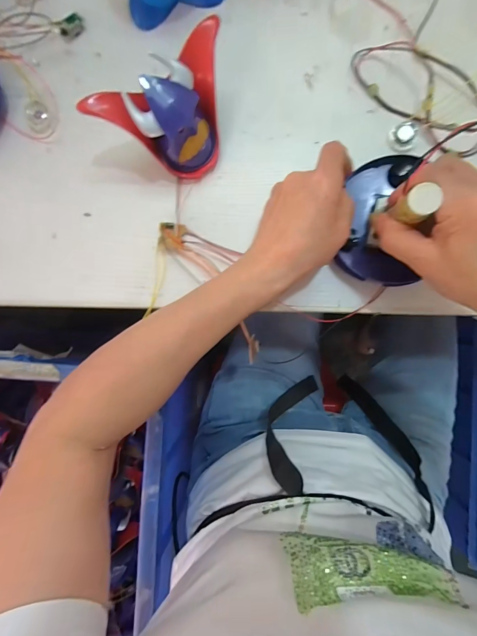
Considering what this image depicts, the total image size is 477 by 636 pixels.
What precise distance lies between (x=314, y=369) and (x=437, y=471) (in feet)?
0.71

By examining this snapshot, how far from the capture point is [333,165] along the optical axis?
0.811 feet

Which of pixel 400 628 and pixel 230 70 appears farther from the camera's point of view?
pixel 230 70

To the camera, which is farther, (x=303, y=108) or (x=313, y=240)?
(x=303, y=108)

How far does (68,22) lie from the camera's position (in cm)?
32.7

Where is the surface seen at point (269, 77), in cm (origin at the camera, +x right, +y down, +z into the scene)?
(3.0, -23.2, 31.6)

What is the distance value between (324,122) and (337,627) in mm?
392

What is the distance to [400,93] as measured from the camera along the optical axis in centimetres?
30.9

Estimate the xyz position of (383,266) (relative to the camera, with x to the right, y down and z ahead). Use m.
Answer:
(0.134, -0.047, 0.302)

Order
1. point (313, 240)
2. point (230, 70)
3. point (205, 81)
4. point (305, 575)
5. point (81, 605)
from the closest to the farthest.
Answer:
1. point (81, 605)
2. point (305, 575)
3. point (313, 240)
4. point (205, 81)
5. point (230, 70)

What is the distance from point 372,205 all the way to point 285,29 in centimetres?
19.5

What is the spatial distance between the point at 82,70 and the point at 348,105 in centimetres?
26.6

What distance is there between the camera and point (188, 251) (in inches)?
12.38

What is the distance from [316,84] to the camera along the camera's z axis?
0.32m

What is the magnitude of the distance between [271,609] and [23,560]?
0.484 ft

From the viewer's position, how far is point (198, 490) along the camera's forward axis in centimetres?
41.2

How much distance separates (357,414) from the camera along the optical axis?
20.01 inches

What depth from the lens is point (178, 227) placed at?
317mm

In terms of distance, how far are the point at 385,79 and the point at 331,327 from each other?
0.72 m

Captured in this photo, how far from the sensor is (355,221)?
0.30 metres

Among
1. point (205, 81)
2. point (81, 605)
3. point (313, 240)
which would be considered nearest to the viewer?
point (81, 605)

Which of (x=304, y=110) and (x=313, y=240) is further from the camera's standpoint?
(x=304, y=110)

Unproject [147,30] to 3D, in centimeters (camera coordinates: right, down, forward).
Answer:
(-9.1, -28.6, 32.4)
